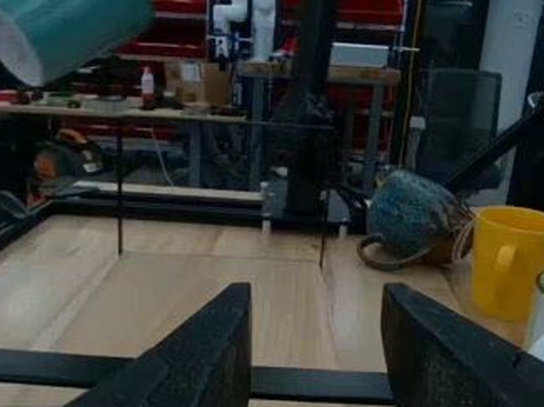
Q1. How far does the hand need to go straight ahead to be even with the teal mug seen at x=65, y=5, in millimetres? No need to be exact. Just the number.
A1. 369

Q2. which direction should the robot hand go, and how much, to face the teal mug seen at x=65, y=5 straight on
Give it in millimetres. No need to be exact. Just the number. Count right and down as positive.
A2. [-183, -69]

